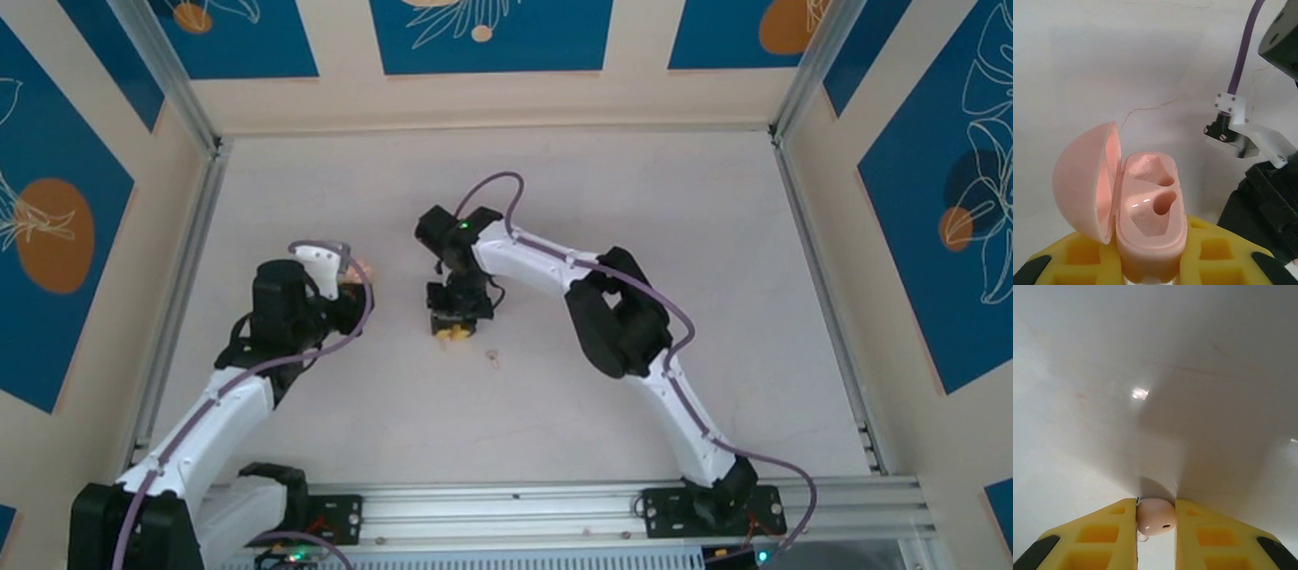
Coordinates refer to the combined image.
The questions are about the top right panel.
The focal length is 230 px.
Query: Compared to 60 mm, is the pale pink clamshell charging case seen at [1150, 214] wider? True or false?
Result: False.
